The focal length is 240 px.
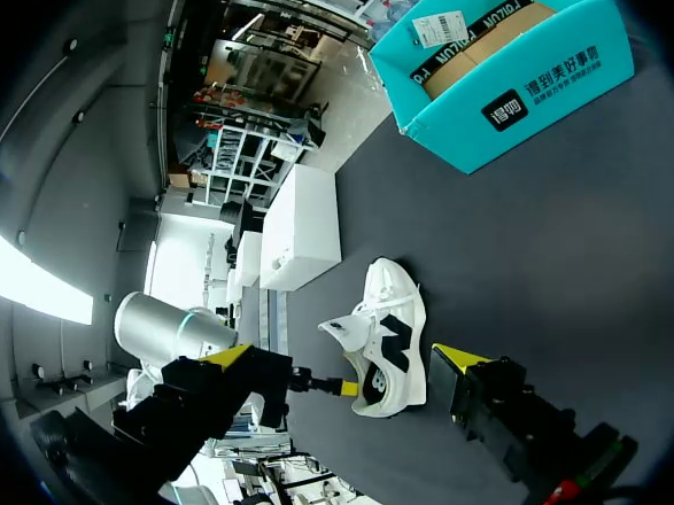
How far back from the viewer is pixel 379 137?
57.6 centimetres

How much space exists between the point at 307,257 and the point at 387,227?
221mm

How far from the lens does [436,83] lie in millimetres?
396

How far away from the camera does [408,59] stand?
14.73 inches

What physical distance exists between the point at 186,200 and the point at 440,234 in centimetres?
529.4

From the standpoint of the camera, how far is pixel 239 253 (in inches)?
68.56

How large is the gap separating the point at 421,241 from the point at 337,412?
51.9 cm

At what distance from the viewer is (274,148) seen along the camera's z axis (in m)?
3.301

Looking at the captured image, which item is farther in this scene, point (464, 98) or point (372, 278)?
point (372, 278)

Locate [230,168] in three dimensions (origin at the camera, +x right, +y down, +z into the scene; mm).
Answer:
(-1818, -1442, 3645)

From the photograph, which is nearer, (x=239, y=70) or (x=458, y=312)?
(x=458, y=312)

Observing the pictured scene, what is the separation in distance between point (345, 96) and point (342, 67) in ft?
2.956

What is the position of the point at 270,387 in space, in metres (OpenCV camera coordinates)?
(-0.090, 0.177, 0.275)

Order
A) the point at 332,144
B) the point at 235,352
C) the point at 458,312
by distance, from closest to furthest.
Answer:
the point at 235,352 < the point at 458,312 < the point at 332,144

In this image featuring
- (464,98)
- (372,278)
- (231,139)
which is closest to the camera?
(464,98)

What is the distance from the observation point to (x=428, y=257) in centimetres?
40.0

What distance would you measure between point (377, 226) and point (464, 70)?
407 millimetres

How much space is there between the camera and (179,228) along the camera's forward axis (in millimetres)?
4200

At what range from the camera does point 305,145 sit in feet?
10.607

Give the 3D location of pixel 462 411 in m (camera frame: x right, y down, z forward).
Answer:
(0.044, 0.056, 0.063)

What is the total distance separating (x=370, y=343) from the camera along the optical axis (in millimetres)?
352

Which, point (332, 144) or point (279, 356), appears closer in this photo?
point (279, 356)

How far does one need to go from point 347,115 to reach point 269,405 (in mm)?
2953
